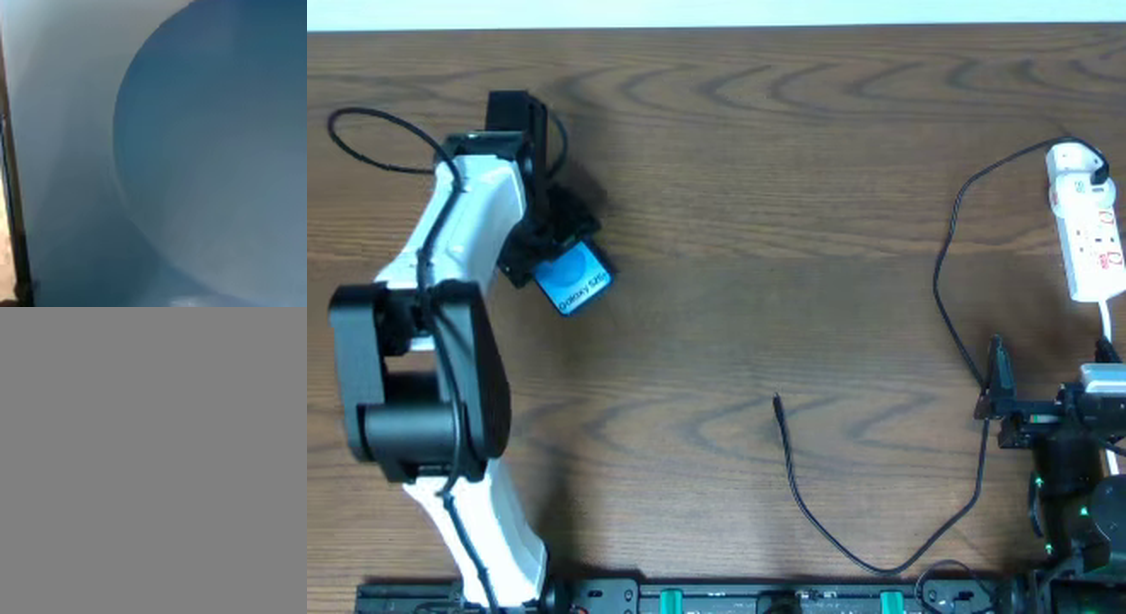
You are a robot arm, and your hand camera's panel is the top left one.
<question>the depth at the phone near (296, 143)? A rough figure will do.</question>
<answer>around 80mm</answer>
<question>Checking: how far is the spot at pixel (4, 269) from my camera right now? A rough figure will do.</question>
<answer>around 140mm</answer>
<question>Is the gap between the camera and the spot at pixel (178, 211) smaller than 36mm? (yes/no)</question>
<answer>no</answer>
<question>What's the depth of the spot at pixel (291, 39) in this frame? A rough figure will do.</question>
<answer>around 75mm</answer>
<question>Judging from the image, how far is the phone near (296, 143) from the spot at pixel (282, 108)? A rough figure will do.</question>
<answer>around 5mm</answer>
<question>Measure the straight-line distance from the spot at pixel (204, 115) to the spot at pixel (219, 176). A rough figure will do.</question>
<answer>around 9mm</answer>
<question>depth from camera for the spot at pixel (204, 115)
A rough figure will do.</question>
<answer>around 82mm</answer>
